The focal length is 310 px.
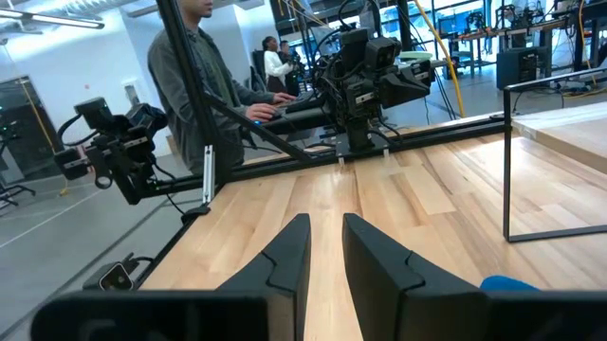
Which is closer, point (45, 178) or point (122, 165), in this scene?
point (122, 165)

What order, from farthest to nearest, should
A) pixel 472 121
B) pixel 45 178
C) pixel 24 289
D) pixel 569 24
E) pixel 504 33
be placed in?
1. pixel 45 178
2. pixel 504 33
3. pixel 569 24
4. pixel 24 289
5. pixel 472 121

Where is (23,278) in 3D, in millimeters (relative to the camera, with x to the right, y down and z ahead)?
(-2152, 813, 2359)

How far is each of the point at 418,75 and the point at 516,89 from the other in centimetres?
25.7

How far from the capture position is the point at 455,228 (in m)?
0.40

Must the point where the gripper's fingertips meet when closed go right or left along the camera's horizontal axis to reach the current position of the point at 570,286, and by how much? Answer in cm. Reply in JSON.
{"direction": "right", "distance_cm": 24.1}

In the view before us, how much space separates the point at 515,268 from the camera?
1.049ft

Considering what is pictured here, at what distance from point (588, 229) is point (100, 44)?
18.779ft

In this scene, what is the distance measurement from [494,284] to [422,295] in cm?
29.4

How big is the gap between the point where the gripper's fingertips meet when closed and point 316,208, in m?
0.45

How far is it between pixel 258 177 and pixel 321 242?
392 mm

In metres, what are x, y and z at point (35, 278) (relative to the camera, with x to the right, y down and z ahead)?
(-2.015, 0.803, 2.308)

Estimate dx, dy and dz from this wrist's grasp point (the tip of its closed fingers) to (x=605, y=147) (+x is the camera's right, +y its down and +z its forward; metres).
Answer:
(0.197, -0.036, 0.100)

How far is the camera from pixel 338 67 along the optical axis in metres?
0.61

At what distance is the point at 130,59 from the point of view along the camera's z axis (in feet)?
15.51

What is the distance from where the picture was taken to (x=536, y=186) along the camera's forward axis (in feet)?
1.50

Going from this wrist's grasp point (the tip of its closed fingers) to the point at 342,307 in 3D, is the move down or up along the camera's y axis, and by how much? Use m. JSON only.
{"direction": "down", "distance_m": 0.122}

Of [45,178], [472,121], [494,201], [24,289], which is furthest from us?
[45,178]

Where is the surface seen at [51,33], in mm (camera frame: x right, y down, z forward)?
(-3532, -1970, 4308)

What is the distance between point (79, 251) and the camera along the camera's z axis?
2.57m

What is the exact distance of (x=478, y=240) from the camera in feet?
1.23

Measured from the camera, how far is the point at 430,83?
1.744ft

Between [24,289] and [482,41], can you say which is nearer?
[24,289]

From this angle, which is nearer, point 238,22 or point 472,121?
point 472,121

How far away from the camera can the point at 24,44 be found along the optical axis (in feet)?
13.76

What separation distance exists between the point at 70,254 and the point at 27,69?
3.28 meters

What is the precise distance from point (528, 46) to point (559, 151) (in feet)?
15.62
